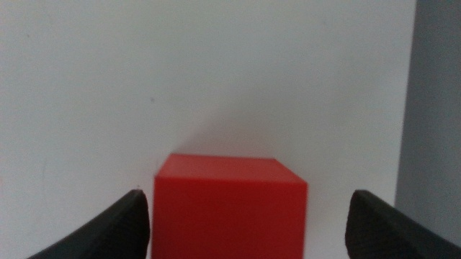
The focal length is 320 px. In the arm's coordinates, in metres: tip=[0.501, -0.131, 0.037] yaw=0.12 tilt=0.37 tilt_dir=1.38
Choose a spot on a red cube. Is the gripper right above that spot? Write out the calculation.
Red cube: at (230, 212)
Spot straight below the gripper: (245, 218)
Offset right in the image ≈ -0.006 m
Offset up in the image ≈ 0.004 m
Image right, in the arm's axes = (cos(yaw), sin(yaw)) = (cos(0.12), sin(0.12)) = (0.993, 0.120)
Image up, in the arm's axes = (-sin(yaw), cos(yaw)) = (-0.120, 0.993)
Move = offset right × image right + offset up × image up = -0.006 × (0.993, 0.120) + 0.004 × (-0.120, 0.993) = (-0.006, 0.003) m
New position = tip + move = (0.501, -0.131) + (-0.006, 0.003) = (0.495, -0.128) m
Distance to move = √((-0.006)² + 0.003²) = 0.007 m
Lined up (within 0.02 m)? 0.007 < 0.02, so yes
